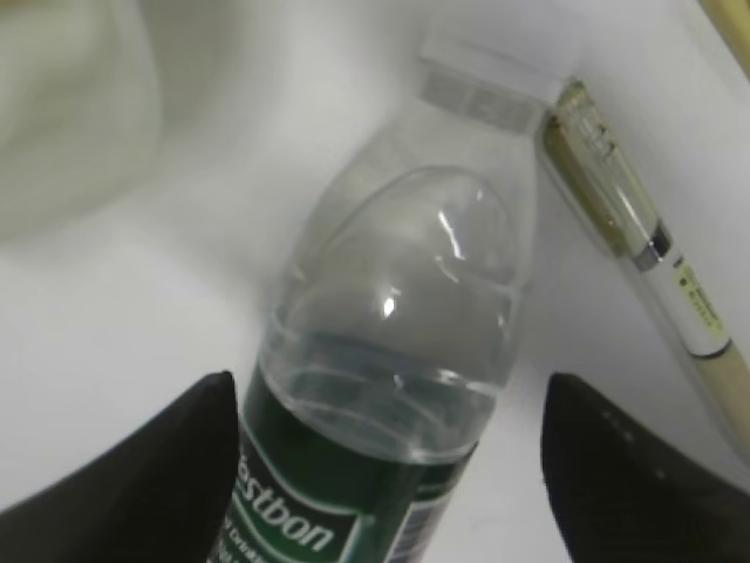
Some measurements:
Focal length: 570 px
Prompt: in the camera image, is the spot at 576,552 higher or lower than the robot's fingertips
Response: lower

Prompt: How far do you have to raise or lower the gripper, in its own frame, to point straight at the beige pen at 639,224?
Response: up by 1.1 inches

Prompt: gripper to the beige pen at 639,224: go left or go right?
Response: right

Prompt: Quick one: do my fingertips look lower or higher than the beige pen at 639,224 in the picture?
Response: lower

